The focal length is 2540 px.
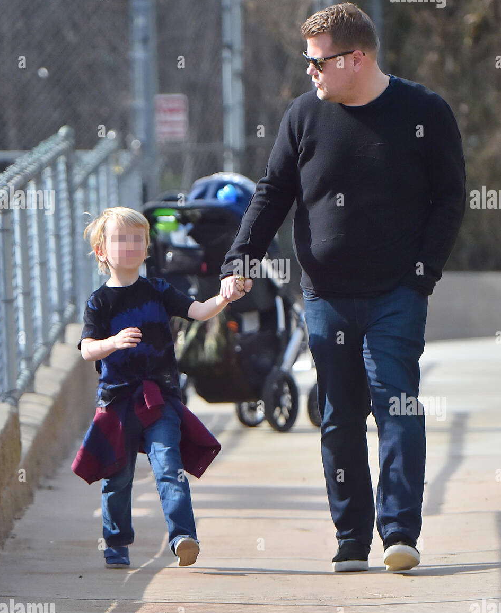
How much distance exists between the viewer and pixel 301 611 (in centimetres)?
721

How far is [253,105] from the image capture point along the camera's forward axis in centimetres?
2819

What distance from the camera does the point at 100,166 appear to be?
16984mm

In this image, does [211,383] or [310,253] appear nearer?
[310,253]

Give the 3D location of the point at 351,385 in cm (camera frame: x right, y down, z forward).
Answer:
(33, 26, 841)

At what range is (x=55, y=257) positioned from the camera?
1393 cm

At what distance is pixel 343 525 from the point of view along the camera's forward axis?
842cm

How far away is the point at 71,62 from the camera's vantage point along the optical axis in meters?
30.7

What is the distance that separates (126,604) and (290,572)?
1.16 m

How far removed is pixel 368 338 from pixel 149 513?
2.64 m

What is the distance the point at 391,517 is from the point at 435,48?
18.8 m

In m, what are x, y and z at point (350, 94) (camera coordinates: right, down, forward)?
(0.32, -0.68, 8.18)

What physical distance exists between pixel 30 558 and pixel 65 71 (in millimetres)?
22441

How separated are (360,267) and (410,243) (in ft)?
0.61

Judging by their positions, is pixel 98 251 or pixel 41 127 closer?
pixel 98 251

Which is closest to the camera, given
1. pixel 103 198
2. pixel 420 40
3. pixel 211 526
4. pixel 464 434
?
pixel 211 526

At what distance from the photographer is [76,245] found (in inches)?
598

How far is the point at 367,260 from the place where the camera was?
816 centimetres

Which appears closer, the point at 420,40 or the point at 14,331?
the point at 14,331

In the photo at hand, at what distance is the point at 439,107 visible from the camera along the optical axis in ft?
27.0

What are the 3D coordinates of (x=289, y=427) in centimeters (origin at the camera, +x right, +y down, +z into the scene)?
(23, 71, 1500)

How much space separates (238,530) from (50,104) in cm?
2098

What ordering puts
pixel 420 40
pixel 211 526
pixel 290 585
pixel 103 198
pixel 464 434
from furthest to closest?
1. pixel 420 40
2. pixel 103 198
3. pixel 464 434
4. pixel 211 526
5. pixel 290 585
